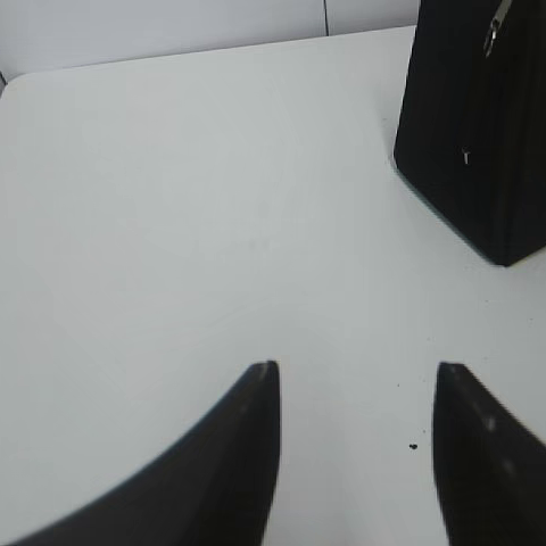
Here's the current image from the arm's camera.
| forward gap from the jaw tips along the gripper's pointing direction to the black bag near <527, 137> | 250 mm |
| forward gap from the jaw tips along the gripper's pointing direction to the zipper near <498, 25> | 246 mm |
| required lateral move for the black bag near <527, 137> | right |
| the zipper near <498, 25> L-R distance from jaws | right 82 mm |
| Wrist camera up/down from the gripper axis toward the black bag near <527, 137> | up |
| Image up/down needed from the gripper axis for the zipper near <498, 25> | up |
